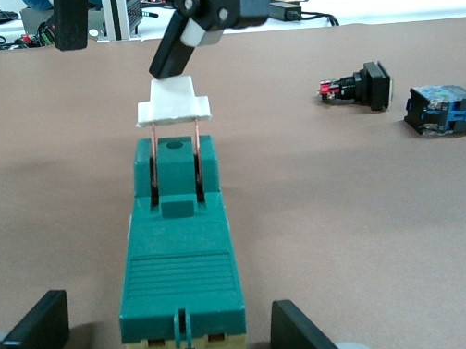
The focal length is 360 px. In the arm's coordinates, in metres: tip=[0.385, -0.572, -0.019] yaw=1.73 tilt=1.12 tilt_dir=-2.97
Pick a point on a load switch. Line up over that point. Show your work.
Load switch: at (179, 247)
Where the gripper would land: (173, 312)
Error right in the picture ≈ 0.006 m
Error up in the picture ≈ -0.001 m
Picture right, in the arm's axes = (cos(yaw), sin(yaw)) = (cos(1.73), sin(1.73)) = (-0.159, 0.987)
Picture up, in the arm's axes = (-sin(yaw), cos(yaw)) = (-0.987, -0.159)
Move = error right * picture right + error up * picture up = 0.006 * (-0.159, 0.987) + (-0.001) * (-0.987, -0.159) = (0.000, 0.006) m
Target = tip + move = (0.385, -0.572) + (0.000, 0.006) = (0.385, -0.566) m
Length of the move = sqrt(0.000^2 + 0.006^2) = 0.006 m
Lined up already (within 0.02 m)? 0.006 < 0.02, so yes
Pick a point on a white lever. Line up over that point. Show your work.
White lever: at (173, 102)
Where the gripper would land: (173, 312)
Error right in the picture ≈ 0.002 m
Error up in the picture ≈ 0.083 m
Picture right, in the arm's axes = (cos(yaw), sin(yaw)) = (cos(1.73), sin(1.73)) = (-0.159, 0.987)
Picture up, in the arm's axes = (-sin(yaw), cos(yaw)) = (-0.987, -0.159)
Move = error right * picture right + error up * picture up = 0.002 * (-0.159, 0.987) + 0.083 * (-0.987, -0.159) = (-0.082, -0.011) m
Target = tip + move = (0.385, -0.572) + (-0.082, -0.011) = (0.303, -0.583) m
Length of the move = sqrt((-0.082)^2 + (-0.011)^2) = 0.083 m
Lined up already (within 0.02 m)? 0.083 >= 0.02, so no
